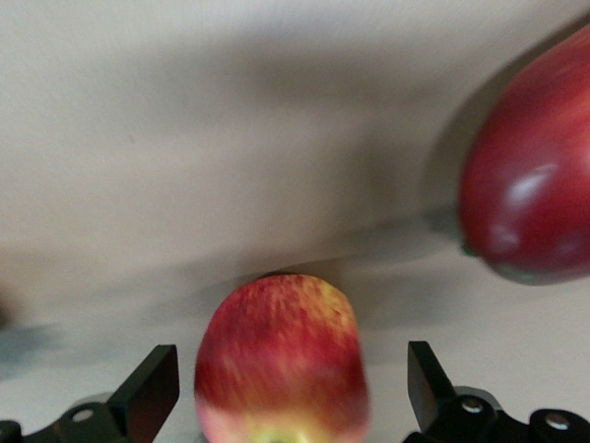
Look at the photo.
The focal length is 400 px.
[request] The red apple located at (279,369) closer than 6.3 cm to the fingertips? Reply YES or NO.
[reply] YES
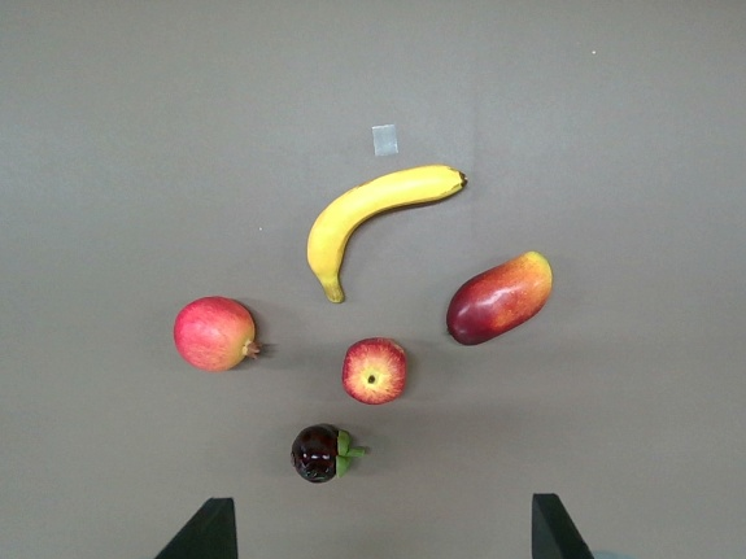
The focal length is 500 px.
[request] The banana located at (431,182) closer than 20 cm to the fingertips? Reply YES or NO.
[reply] NO
